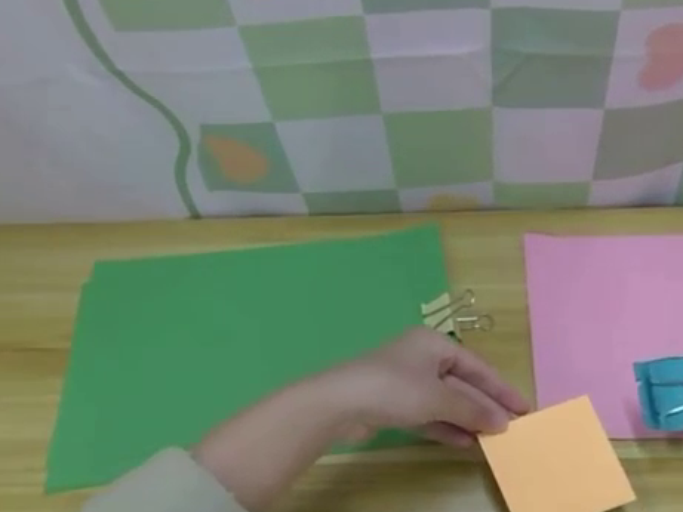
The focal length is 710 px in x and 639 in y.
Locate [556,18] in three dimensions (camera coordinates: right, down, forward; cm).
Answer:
(14.2, -17.3, 47.3)

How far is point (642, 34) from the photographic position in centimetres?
46.6

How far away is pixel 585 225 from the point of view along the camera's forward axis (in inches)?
23.78

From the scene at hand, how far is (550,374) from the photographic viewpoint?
1.631ft

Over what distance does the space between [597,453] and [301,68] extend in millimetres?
362

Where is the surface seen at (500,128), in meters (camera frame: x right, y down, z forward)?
(0.127, -0.113, 0.568)

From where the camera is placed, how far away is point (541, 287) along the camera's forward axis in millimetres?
554

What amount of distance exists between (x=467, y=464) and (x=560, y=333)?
13.8 centimetres

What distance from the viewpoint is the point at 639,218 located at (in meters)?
0.605

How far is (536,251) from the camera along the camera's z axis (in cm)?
58.1

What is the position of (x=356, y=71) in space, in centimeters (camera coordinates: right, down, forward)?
(1.4, -14.7, 53.8)

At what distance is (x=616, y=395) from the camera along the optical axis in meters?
0.478

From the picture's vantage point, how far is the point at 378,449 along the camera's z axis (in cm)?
48.8

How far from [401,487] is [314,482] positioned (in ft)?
0.196

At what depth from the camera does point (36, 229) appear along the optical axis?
28.13 inches

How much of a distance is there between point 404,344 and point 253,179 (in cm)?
28.8

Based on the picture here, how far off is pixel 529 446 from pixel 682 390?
10.3 centimetres
